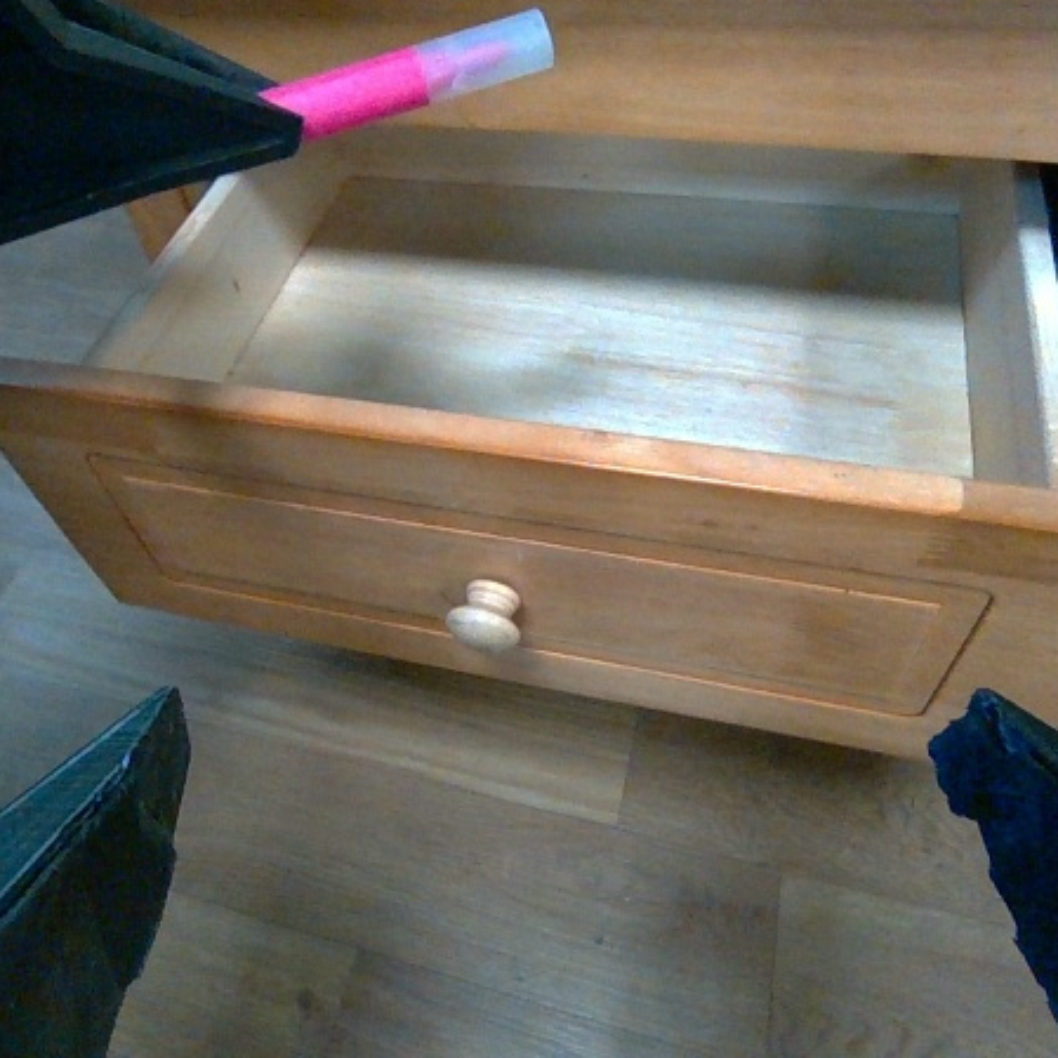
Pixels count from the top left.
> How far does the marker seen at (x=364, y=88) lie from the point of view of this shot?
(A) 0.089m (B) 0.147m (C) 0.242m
(C) 0.242m
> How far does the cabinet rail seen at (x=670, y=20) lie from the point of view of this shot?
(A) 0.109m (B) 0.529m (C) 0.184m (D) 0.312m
(D) 0.312m
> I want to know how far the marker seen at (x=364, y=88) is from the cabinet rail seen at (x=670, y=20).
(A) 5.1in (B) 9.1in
(A) 5.1in
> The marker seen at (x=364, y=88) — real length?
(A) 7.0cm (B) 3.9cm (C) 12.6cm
(A) 7.0cm
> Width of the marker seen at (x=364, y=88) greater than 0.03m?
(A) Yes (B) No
(B) No
